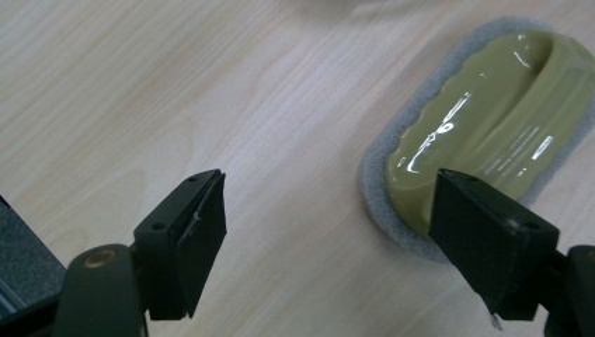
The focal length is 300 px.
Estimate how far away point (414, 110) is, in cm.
16.8
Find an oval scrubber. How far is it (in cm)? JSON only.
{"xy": [486, 143], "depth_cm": 13.7}
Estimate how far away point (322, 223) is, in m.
0.174
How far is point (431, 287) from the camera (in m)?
0.170
